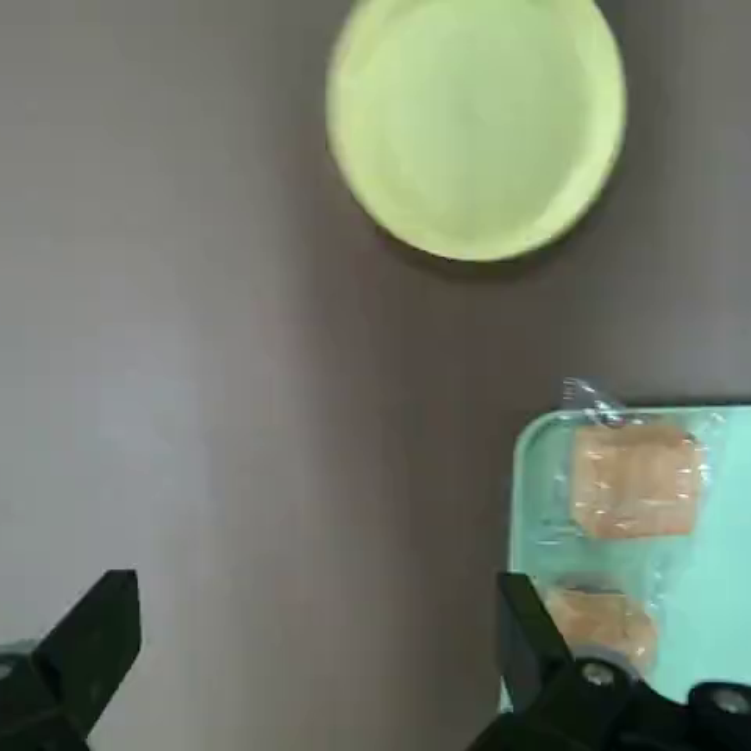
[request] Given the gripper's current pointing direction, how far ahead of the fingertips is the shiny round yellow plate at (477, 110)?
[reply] The shiny round yellow plate: 25.8 centimeters.
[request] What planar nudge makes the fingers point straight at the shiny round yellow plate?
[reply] 8.4 centimeters right and 19.5 centimeters up should do it.
